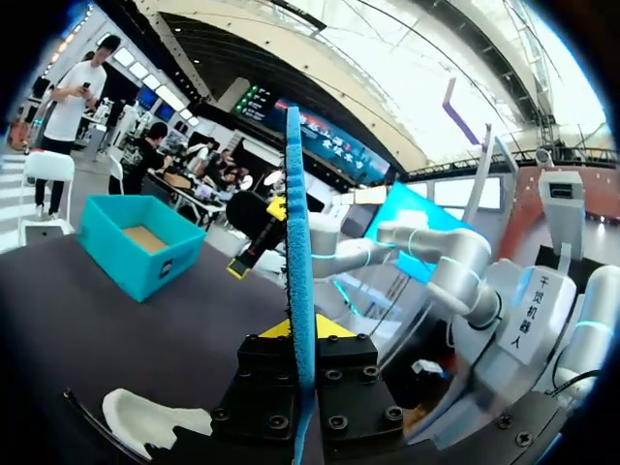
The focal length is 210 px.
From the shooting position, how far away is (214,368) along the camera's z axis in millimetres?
339

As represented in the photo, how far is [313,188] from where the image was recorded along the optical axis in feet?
23.496

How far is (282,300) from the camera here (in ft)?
2.953

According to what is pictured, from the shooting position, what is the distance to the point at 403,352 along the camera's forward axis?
1581mm

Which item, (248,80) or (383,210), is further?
(248,80)

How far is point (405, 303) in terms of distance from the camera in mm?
2453

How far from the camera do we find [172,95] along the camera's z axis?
455.3 centimetres

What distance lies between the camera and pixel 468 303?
342 mm

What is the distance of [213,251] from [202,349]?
2.061 feet

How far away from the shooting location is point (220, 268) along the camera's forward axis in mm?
813

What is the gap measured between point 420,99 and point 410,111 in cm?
58.4

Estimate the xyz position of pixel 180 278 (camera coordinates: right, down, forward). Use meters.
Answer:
(-0.409, 0.132, 0.558)

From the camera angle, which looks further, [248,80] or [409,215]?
[248,80]

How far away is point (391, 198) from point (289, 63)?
520.8cm

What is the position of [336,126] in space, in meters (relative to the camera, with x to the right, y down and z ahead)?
(0.985, -3.850, 6.340)

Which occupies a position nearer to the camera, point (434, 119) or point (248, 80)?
point (434, 119)

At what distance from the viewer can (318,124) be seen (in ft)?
20.705

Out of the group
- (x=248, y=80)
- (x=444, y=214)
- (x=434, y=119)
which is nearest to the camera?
(x=444, y=214)

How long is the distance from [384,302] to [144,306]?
2.502 metres

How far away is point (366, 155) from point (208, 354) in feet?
23.353

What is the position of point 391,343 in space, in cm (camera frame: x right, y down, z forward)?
(82.2, 104.3, 170.4)

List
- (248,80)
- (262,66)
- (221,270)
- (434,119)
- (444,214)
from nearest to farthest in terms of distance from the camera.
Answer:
1. (221,270)
2. (444,214)
3. (434,119)
4. (262,66)
5. (248,80)

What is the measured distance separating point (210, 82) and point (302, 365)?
894.2cm
